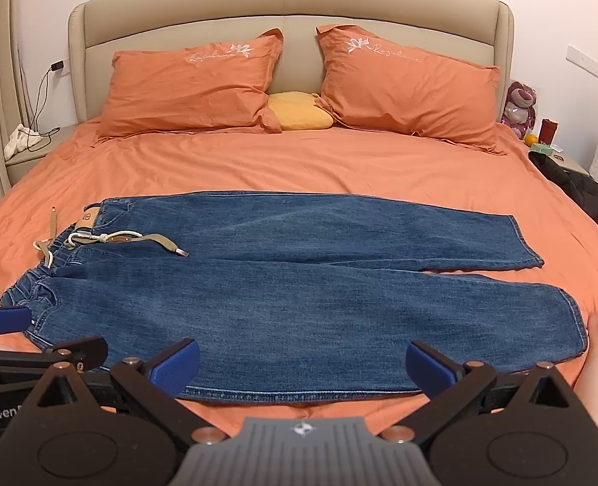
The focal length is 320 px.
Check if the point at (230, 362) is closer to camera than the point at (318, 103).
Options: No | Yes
Yes
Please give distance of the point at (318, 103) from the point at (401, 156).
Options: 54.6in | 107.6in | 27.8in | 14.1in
14.1in
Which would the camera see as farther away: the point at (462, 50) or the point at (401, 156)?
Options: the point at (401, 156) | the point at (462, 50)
the point at (462, 50)
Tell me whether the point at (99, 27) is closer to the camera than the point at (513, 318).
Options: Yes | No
No
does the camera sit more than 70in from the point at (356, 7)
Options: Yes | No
No
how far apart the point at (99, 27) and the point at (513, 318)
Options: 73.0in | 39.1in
73.0in
